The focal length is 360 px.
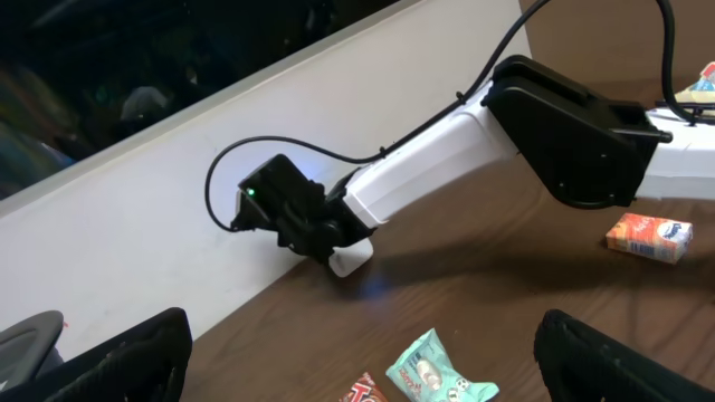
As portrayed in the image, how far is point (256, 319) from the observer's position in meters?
0.669

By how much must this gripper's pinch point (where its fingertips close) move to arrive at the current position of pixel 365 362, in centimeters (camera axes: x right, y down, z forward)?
(0.9, 18.3, 39.3)

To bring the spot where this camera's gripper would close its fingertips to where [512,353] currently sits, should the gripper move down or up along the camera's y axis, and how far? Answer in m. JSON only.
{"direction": "down", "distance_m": 0.142}

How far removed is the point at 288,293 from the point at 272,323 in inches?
2.89

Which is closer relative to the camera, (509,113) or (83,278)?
(509,113)

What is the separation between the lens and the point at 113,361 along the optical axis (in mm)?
70

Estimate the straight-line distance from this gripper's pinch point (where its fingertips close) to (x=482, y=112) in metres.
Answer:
0.251

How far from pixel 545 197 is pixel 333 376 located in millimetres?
457

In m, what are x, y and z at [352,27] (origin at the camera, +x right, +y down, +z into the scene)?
(-0.015, -0.373, 0.773)

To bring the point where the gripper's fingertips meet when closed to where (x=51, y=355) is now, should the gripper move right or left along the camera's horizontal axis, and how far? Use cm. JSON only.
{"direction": "left", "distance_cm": 25.4}

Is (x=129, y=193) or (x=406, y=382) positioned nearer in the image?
(x=406, y=382)

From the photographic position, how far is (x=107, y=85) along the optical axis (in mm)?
639

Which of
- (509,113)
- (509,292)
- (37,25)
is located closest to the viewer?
(509,113)

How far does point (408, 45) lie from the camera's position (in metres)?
0.804

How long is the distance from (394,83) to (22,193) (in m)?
0.704

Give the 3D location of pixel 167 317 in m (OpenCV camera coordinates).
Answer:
(-0.048, 0.029, 0.089)

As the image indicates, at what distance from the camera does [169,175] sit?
2.050ft

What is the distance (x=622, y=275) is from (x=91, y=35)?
0.890m

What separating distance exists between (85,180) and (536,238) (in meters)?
0.712

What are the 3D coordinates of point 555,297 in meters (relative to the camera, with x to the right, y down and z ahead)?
(0.248, 0.121, 0.455)

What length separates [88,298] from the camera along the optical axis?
600 mm

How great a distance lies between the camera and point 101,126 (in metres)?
0.645

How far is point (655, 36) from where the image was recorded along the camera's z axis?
2.517ft

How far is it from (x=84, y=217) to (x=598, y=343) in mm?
704

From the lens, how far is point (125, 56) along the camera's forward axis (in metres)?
0.646

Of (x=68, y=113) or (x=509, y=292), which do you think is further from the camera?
(x=68, y=113)

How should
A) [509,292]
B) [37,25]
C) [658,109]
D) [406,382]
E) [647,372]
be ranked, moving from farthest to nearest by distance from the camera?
[37,25] → [509,292] → [406,382] → [658,109] → [647,372]
